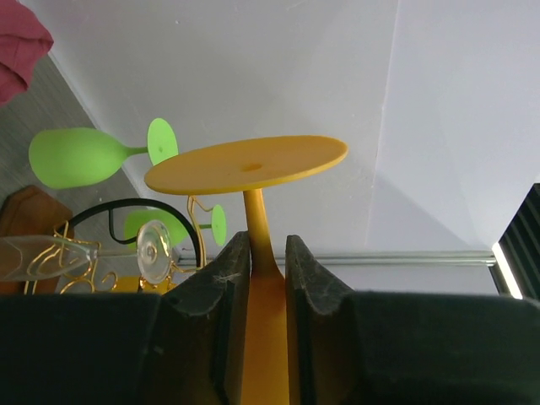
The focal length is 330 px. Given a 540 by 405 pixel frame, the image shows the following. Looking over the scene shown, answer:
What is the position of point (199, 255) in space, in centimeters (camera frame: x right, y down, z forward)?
(-9.8, 7.1, 45.9)

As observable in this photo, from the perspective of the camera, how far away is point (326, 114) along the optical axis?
0.647 m

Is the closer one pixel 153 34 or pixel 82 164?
pixel 82 164

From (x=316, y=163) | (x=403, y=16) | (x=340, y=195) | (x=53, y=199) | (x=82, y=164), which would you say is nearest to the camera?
(x=316, y=163)

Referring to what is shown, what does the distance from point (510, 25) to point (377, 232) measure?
0.539 m

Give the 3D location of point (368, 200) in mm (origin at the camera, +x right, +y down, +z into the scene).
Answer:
(241, -9, 816)

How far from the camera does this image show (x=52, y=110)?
22.25 inches

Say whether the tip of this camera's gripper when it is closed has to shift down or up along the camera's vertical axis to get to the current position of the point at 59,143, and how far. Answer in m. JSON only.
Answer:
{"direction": "up", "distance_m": 0.094}

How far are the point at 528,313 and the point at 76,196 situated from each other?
700mm

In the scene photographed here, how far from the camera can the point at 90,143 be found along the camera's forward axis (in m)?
0.417

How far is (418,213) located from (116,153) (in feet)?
2.335

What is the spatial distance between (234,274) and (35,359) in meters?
0.067

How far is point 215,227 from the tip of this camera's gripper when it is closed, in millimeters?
446

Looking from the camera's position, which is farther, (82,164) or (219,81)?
(219,81)

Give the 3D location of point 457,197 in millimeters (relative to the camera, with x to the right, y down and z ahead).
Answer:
(447, -15, 785)

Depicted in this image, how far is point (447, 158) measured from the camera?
2.303 ft

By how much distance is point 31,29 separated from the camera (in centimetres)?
49.6

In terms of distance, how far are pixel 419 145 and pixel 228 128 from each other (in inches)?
15.72

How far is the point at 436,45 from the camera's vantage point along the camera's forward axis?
535mm

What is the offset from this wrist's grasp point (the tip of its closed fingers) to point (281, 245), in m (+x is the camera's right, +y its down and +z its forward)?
(0.035, 0.108, 0.837)

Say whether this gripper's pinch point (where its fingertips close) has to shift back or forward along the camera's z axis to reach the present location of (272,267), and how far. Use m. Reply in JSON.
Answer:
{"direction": "back", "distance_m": 0.018}

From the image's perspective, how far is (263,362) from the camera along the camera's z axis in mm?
122

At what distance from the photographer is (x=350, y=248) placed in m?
0.969

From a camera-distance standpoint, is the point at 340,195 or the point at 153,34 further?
the point at 340,195

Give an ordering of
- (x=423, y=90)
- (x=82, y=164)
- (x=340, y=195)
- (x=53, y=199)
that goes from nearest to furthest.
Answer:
(x=82, y=164), (x=53, y=199), (x=423, y=90), (x=340, y=195)

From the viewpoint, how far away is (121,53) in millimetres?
579

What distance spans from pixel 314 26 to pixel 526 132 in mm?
467
